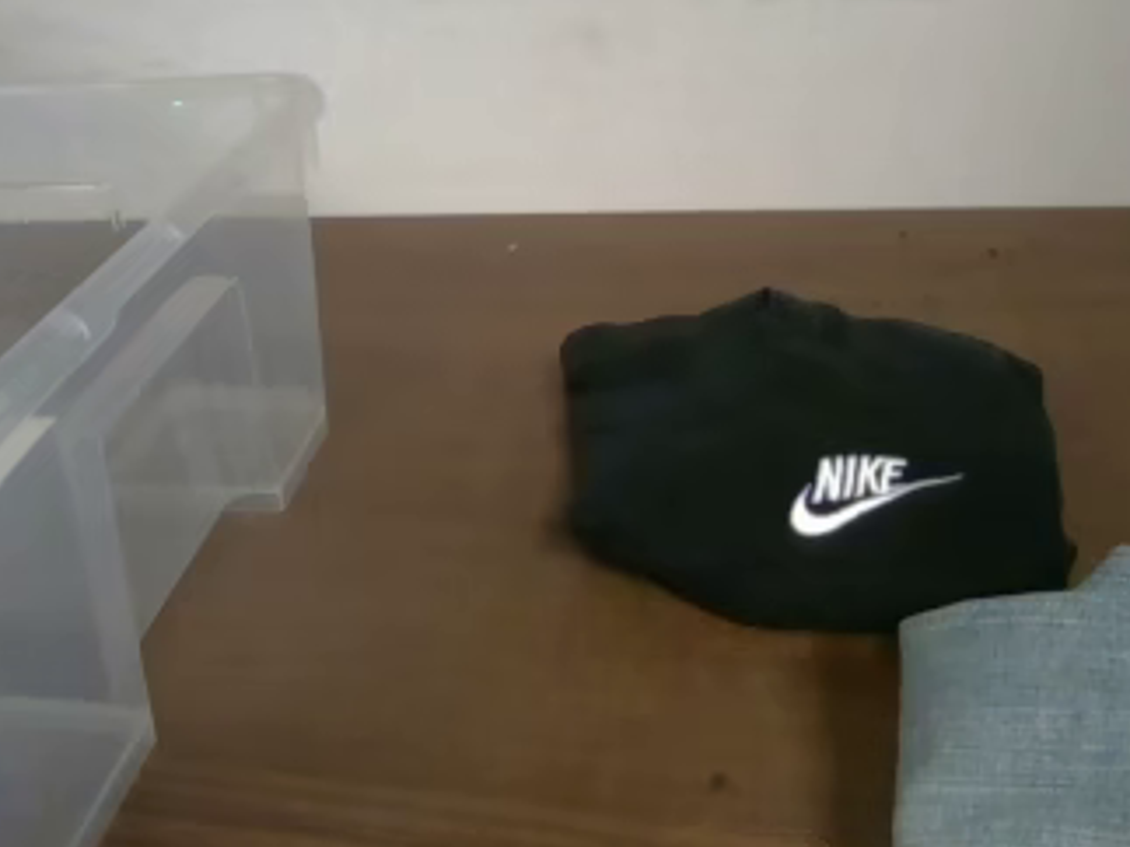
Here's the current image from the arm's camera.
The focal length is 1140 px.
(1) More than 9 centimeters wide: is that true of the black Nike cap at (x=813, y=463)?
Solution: Yes
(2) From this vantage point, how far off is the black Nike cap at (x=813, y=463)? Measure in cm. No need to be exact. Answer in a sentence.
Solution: The distance from the camera to the black Nike cap at (x=813, y=463) is 36 centimeters.
